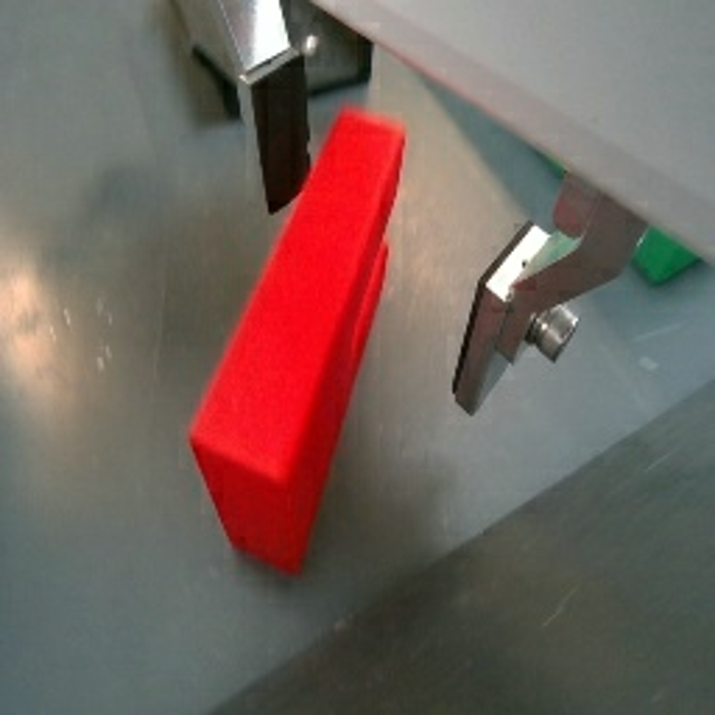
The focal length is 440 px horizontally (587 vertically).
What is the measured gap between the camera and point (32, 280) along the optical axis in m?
0.188

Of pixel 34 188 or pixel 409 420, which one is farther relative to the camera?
pixel 34 188

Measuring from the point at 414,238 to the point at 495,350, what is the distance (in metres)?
0.107

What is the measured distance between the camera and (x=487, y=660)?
103 millimetres

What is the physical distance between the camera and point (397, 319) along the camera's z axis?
19.2 cm

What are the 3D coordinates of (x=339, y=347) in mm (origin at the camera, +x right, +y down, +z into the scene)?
(-3, -2, 118)

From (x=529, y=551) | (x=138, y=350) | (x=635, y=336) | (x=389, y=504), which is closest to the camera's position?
(x=529, y=551)

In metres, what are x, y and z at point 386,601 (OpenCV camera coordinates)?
(0.011, 0.056, 0.132)

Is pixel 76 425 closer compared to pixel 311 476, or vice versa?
pixel 311 476

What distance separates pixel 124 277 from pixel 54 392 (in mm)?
47

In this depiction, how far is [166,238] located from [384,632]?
0.161m

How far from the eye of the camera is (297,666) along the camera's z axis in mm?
122

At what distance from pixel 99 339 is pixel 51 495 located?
50mm

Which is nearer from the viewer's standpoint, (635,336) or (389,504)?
(389,504)

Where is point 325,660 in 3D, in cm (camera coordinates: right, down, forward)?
(-0.7, 6.3, 12.0)

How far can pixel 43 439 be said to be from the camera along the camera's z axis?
15.8cm

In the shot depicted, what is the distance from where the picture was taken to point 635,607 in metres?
0.102

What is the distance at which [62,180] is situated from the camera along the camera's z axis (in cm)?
21.6

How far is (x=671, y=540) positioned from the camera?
4.56 inches

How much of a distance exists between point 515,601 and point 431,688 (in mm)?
30

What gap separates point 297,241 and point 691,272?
0.688ft

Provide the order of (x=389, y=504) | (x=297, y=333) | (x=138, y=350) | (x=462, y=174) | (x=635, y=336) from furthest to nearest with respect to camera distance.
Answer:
(x=462, y=174), (x=635, y=336), (x=138, y=350), (x=389, y=504), (x=297, y=333)

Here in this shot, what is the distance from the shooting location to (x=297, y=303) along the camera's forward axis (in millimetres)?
113
